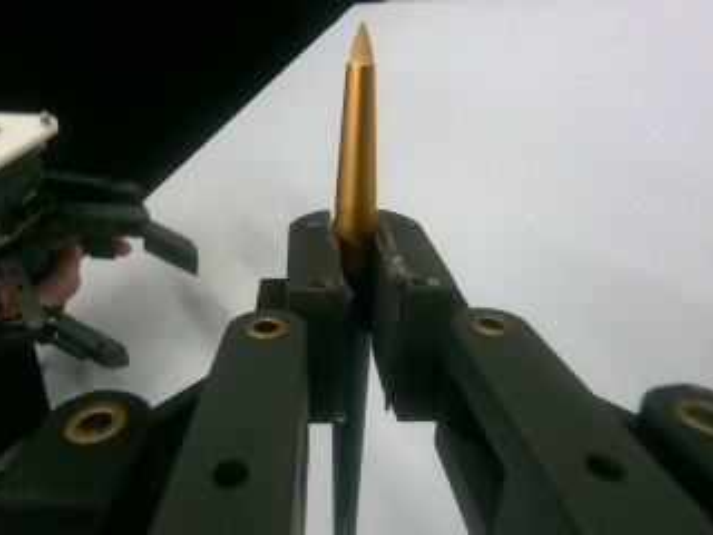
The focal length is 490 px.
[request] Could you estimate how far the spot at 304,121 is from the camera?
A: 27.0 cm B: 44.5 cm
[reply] B
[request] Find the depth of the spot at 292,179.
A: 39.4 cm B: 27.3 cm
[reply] A
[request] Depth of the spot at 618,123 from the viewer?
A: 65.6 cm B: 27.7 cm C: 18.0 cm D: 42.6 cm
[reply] B
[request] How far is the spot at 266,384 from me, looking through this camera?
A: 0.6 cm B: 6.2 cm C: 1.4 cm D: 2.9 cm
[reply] B
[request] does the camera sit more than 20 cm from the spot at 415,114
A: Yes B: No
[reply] A
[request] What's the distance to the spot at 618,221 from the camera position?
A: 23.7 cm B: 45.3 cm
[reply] A
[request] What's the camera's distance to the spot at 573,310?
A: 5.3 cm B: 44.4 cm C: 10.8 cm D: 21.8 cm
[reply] D
